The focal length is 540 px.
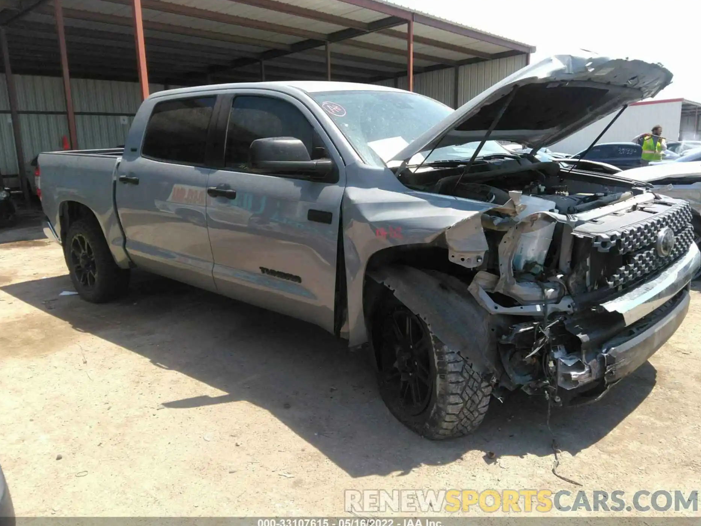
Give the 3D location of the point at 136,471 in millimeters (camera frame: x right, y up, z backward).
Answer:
(-1070, -1044, -2696)

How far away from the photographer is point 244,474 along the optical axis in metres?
2.65

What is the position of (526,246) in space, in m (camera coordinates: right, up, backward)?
(0.84, 0.08, -2.55)

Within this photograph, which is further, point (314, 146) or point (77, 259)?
point (77, 259)

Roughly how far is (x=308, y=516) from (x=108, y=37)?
556 inches

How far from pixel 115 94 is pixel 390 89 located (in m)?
19.1

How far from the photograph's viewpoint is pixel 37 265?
7152 mm

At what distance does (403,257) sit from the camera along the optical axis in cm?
299

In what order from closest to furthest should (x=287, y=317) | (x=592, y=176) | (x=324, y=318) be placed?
1. (x=324, y=318)
2. (x=592, y=176)
3. (x=287, y=317)

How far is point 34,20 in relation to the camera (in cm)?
1161

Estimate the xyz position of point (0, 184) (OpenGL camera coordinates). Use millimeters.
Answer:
(-7258, 1636, -11145)

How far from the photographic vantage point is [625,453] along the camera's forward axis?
274 centimetres

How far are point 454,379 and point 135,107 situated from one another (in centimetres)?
2161

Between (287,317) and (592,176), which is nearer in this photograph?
(592,176)

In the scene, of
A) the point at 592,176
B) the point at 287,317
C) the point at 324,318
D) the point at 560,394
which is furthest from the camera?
the point at 287,317

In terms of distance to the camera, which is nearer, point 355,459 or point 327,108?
point 355,459

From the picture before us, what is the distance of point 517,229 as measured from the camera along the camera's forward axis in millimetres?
2464

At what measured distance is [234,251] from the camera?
370cm

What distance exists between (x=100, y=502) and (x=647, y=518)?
243 centimetres

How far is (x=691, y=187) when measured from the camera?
17.3 feet

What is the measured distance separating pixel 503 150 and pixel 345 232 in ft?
5.53

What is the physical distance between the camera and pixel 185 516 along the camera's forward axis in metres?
2.37

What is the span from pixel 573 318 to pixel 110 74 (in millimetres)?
20391
